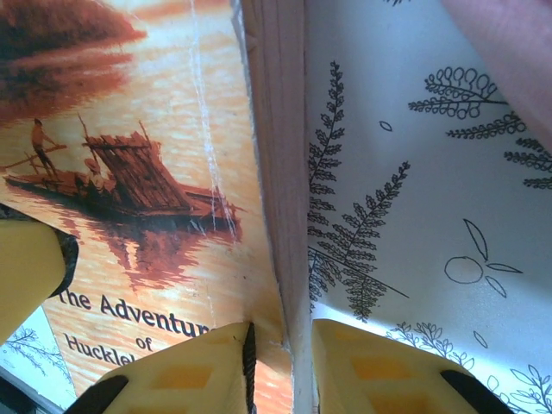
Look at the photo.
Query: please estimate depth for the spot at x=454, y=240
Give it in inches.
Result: It's about 3.2 in away.
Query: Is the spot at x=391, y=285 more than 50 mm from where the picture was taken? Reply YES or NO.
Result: YES
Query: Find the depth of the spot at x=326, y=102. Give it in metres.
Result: I'd estimate 0.080 m.
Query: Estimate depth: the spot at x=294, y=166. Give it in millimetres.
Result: I'd estimate 81 mm.
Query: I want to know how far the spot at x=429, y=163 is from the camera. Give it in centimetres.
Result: Looks like 7.7 cm.
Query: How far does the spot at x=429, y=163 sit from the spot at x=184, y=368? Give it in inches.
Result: Approximately 2.7 in.
